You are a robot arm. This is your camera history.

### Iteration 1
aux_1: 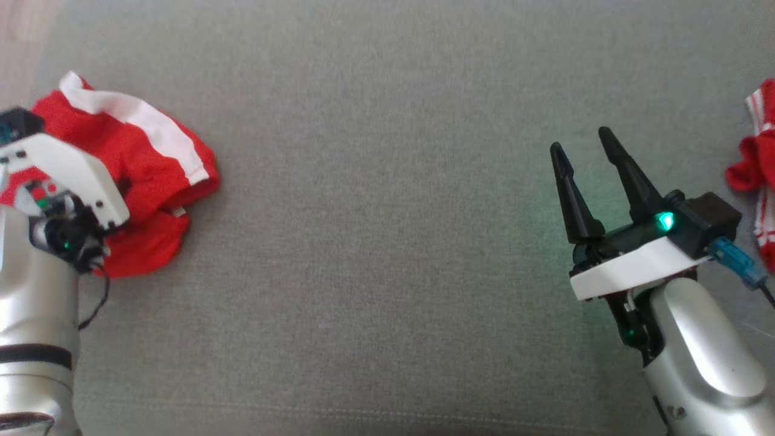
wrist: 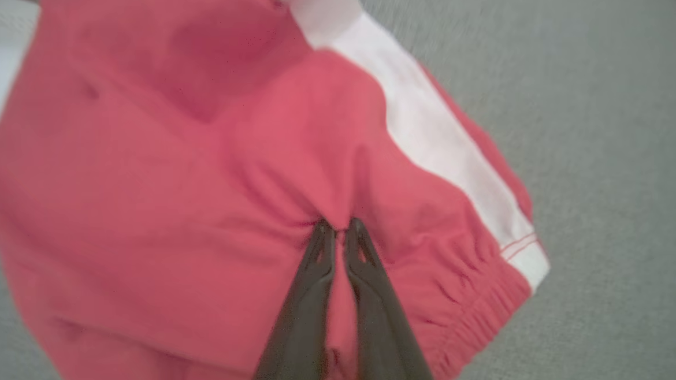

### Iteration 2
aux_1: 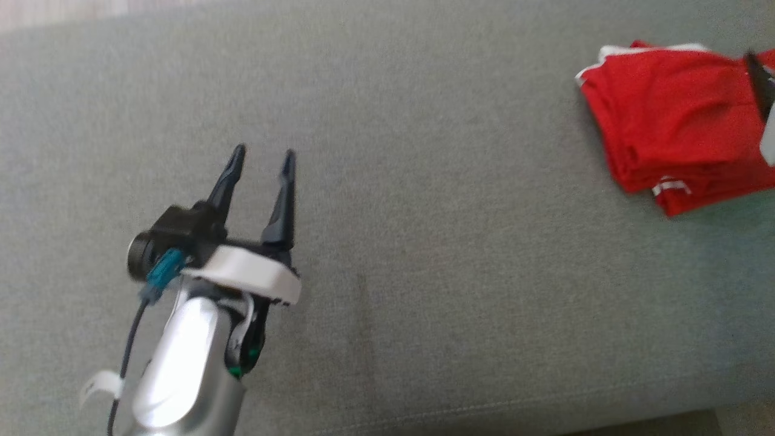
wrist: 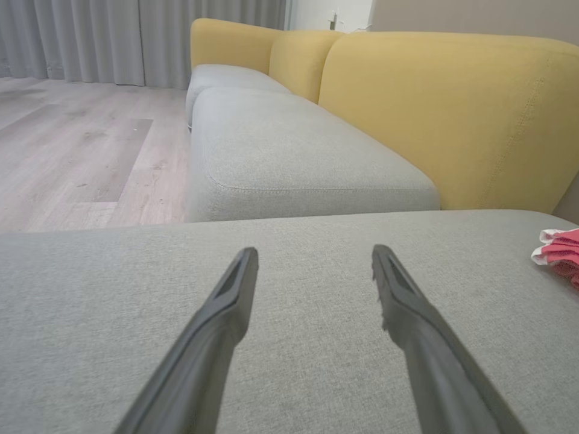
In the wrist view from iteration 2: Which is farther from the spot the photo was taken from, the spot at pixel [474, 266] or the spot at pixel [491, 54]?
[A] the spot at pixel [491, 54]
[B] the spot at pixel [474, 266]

[A] the spot at pixel [491, 54]

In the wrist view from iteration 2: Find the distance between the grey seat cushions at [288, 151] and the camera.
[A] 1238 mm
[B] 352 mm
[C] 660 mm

[C] 660 mm

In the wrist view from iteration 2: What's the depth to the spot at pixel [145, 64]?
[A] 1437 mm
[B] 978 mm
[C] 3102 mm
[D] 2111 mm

[C] 3102 mm

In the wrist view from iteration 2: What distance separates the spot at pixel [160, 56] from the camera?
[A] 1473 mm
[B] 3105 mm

[B] 3105 mm

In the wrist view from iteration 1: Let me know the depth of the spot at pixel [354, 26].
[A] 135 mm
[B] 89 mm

[A] 135 mm

